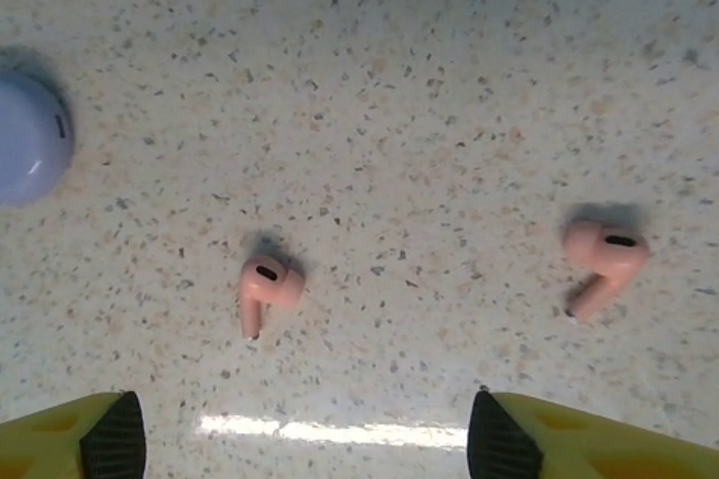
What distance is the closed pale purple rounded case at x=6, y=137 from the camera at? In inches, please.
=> 8.2
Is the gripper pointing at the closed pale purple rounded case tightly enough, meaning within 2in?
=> No
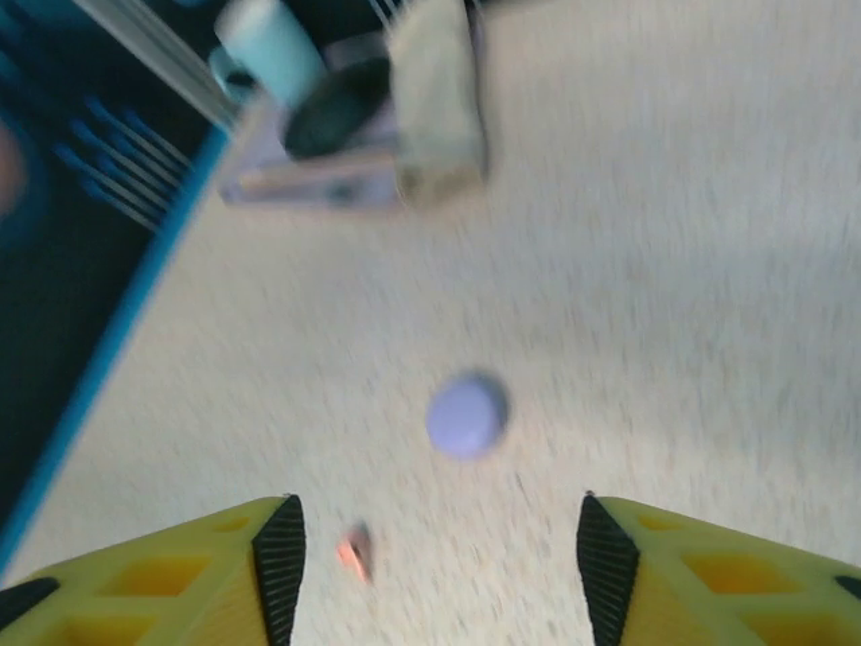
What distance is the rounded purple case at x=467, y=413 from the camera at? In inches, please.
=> 12.4
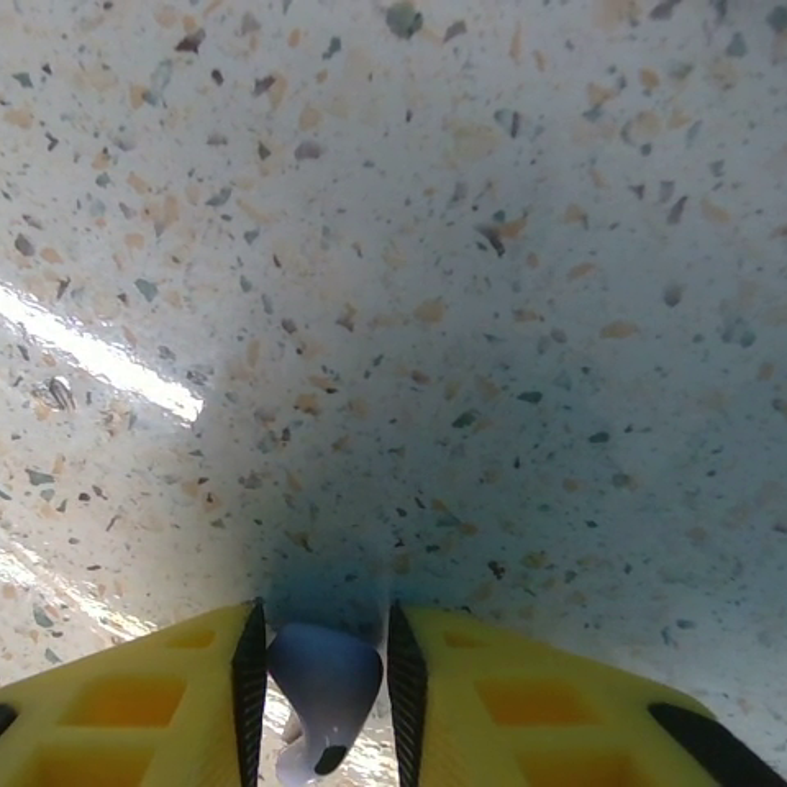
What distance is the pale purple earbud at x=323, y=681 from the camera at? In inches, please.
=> 3.4
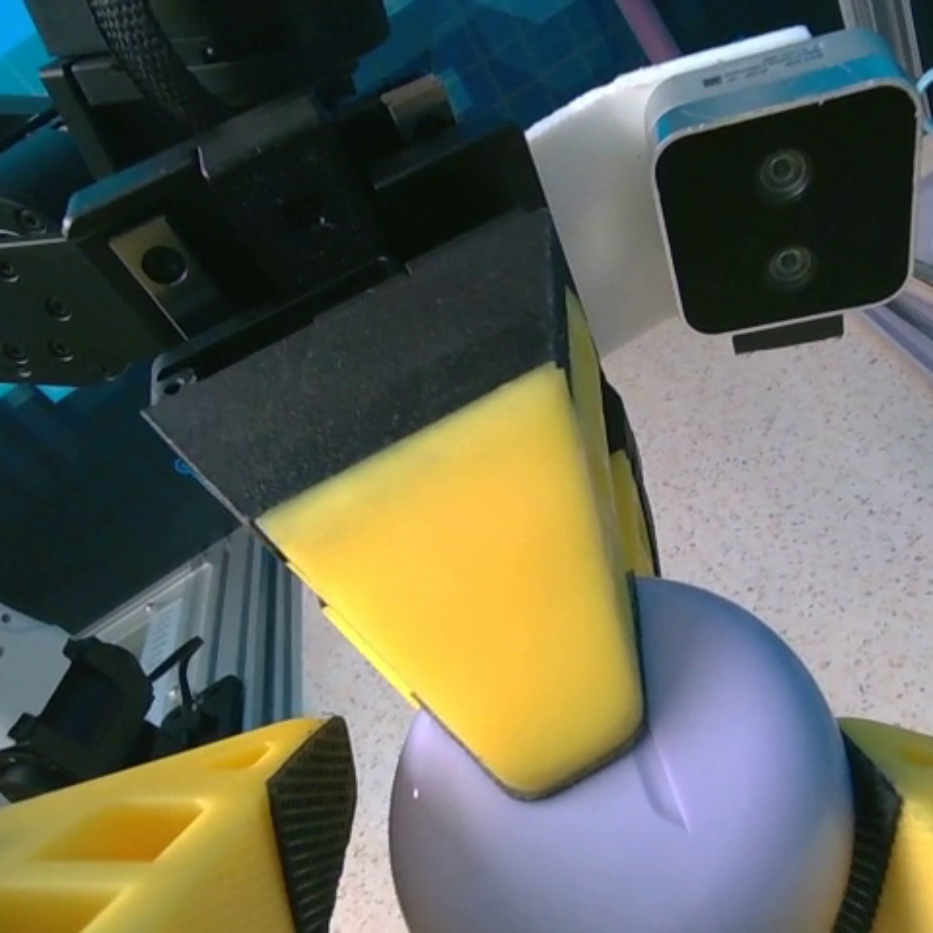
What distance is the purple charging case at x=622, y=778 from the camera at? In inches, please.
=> 2.9
